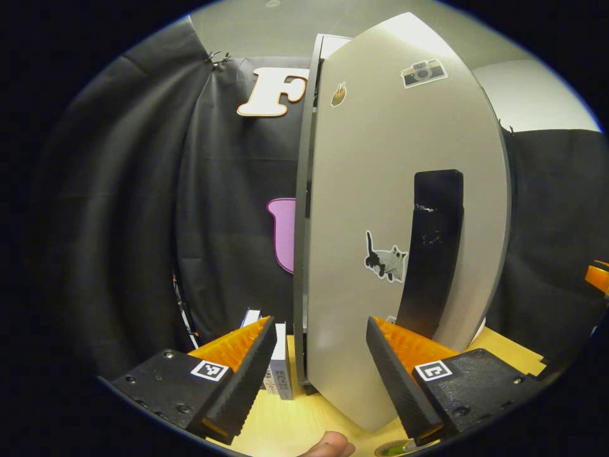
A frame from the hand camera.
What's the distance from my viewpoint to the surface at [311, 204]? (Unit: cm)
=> about 28.8 cm
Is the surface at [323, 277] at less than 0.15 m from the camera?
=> no
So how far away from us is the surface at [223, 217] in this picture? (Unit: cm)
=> about 64.2 cm
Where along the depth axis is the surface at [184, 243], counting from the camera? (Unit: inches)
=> about 23.2 in
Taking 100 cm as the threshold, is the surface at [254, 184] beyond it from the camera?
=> no
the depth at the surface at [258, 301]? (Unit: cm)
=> about 70.6 cm
